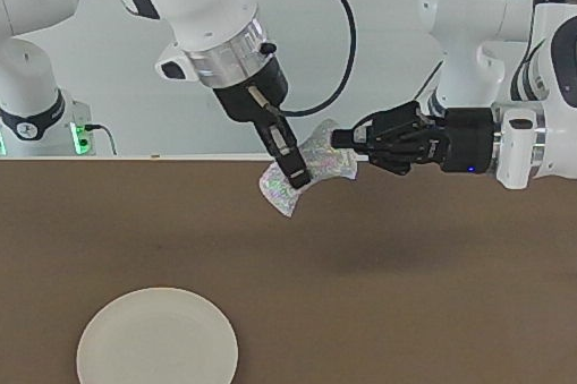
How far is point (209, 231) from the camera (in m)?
1.15
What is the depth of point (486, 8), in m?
1.11
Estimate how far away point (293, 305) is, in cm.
107.0
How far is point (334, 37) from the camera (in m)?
1.77
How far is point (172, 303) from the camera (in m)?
1.05
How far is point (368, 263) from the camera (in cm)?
111.8
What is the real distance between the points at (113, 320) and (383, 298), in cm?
41.2
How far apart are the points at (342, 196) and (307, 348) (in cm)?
31.8
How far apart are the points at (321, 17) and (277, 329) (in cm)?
101.6
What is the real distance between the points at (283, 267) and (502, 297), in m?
0.34
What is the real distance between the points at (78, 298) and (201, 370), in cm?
23.2
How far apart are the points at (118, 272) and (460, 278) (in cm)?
54.2
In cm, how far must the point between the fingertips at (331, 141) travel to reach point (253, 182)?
10.8
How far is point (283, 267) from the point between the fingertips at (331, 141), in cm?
32.6
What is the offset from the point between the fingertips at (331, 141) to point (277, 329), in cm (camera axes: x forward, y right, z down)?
22.4, -5.5, 23.3
